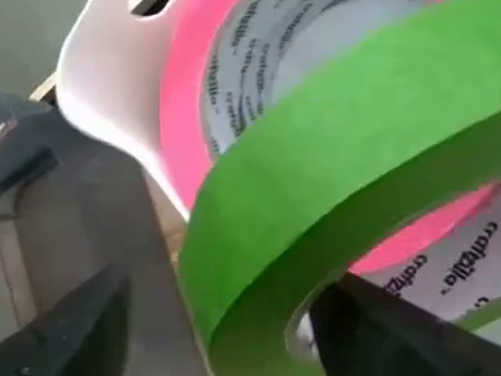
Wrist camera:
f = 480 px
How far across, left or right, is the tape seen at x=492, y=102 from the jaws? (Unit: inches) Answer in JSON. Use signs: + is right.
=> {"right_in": 1.4}
